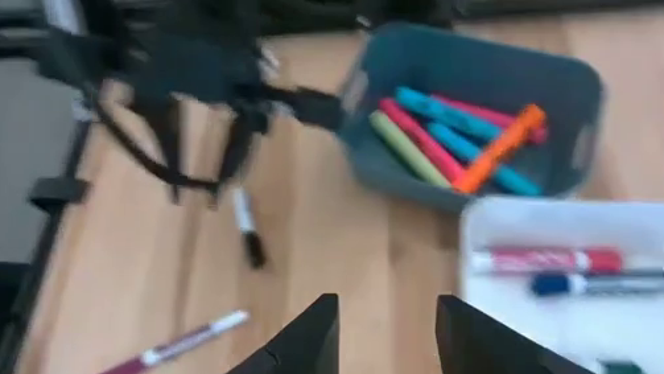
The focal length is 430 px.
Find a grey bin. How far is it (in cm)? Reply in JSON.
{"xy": [497, 75], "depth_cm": 39.2}
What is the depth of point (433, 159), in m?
0.393
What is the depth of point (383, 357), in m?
0.339
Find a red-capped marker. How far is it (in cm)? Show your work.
Pixel: (499, 259)
Endpoints: (470, 260), (622, 260)
Span in the image = 622 − 470 = 152 px
Actual span ≈ 11.7 cm
Depth = focal length × actual span ÷ span in the image = 430 × 11.7 ÷ 152 = 33.1 cm
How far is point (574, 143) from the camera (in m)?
0.371
